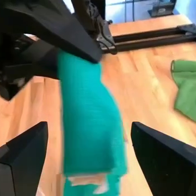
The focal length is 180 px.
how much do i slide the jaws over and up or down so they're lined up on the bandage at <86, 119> Left: 0.1 in / up: 0.4 in
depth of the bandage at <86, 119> ~3.9 in
